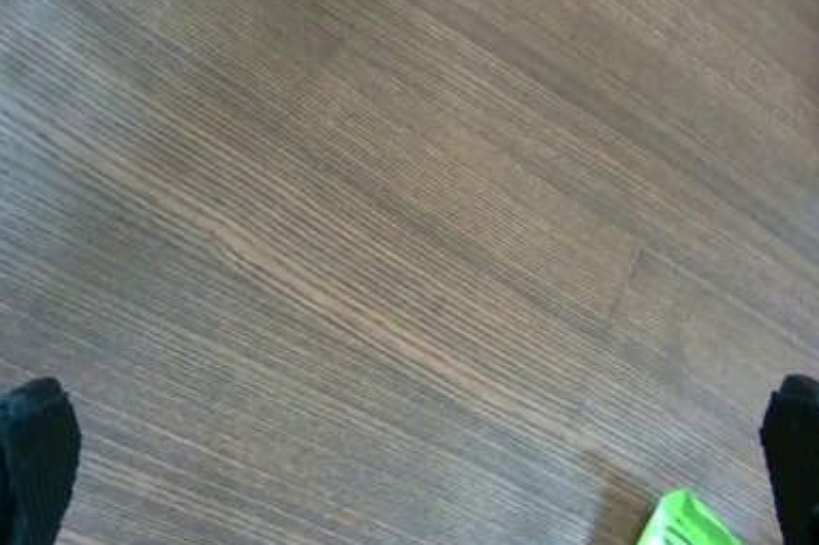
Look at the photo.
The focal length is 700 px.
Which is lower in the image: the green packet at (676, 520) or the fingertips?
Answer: the green packet at (676, 520)
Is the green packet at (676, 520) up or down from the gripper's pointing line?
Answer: down
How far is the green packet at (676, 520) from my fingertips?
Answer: 0.227 m
